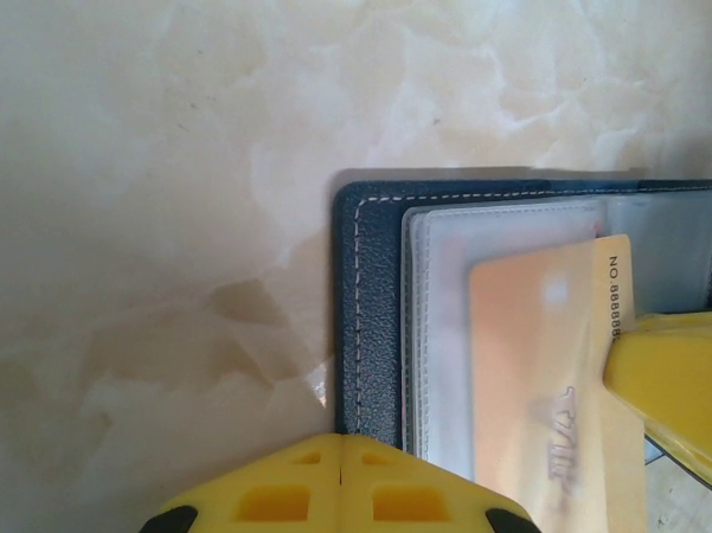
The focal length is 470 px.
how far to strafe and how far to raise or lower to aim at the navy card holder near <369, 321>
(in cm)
Shift 1 cm to the right and 3 cm up.

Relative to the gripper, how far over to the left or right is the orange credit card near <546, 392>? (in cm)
For the orange credit card near <546, 392>: 5 cm to the right.

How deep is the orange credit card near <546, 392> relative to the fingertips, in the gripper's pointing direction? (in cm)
2 cm.

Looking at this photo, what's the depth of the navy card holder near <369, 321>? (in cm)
Estimated at 9 cm.

